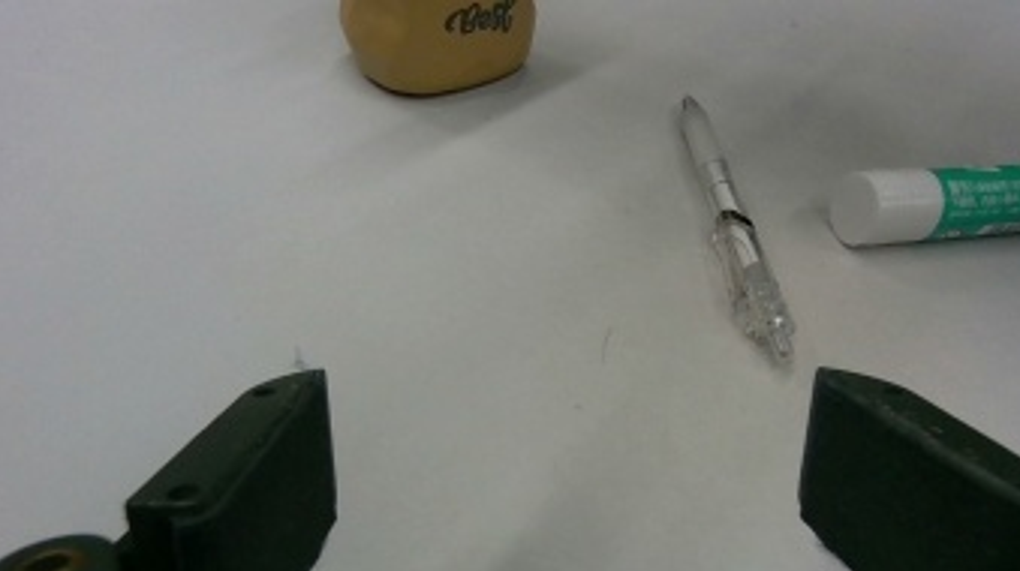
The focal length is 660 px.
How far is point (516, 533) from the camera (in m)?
0.159
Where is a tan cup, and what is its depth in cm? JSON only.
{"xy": [434, 46], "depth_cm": 26.4}
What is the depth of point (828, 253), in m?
0.238
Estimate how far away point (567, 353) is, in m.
0.197
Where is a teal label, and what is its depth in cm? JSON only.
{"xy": [1006, 199], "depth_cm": 22.9}
